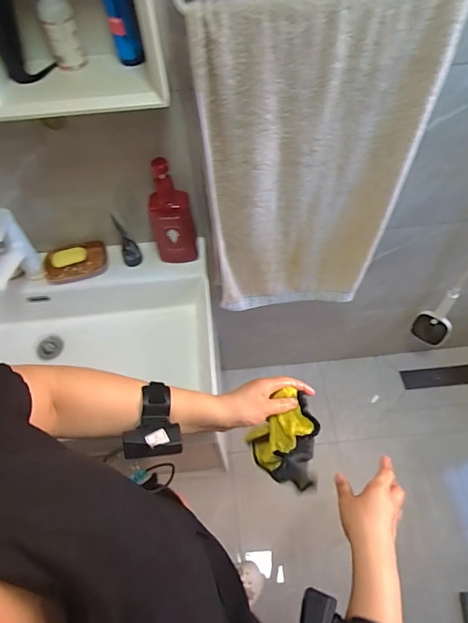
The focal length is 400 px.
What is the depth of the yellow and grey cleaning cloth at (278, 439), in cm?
61.7
